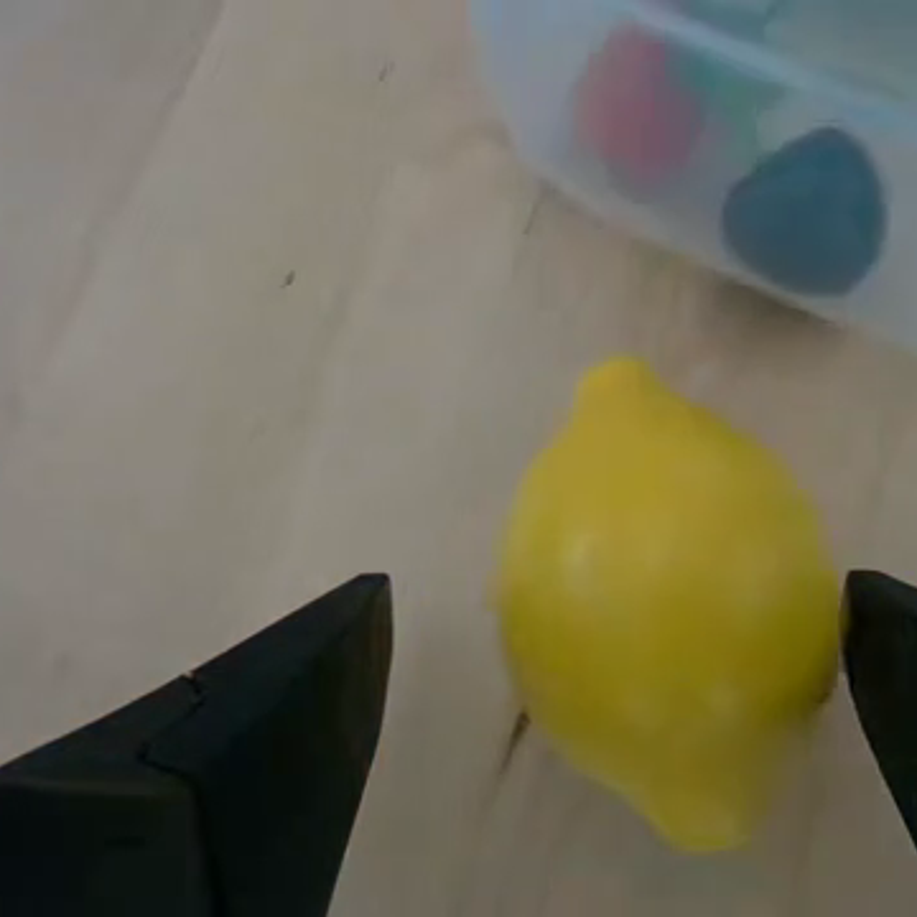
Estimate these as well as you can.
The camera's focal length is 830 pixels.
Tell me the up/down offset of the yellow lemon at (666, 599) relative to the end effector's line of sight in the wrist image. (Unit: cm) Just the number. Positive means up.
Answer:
+1.0
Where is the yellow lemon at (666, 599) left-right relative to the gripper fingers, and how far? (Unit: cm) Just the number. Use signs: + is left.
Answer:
-0.6
